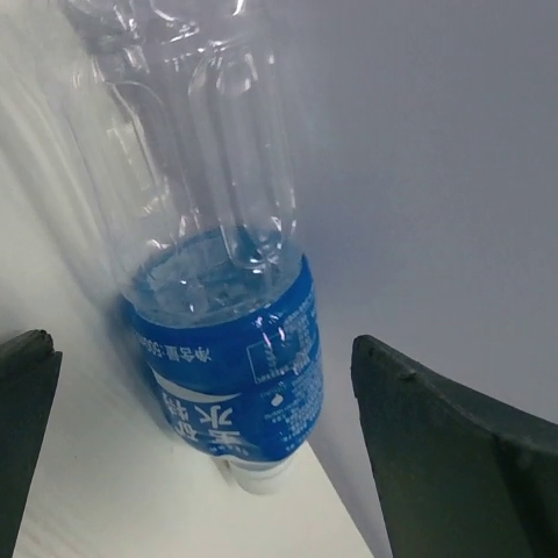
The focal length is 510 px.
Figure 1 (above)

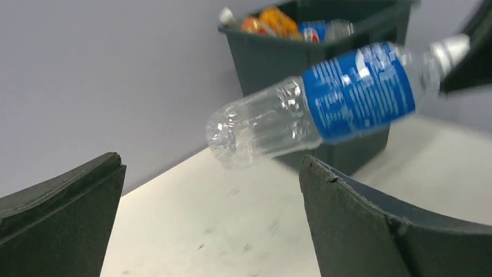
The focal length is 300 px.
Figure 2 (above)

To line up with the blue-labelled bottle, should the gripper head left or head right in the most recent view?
right
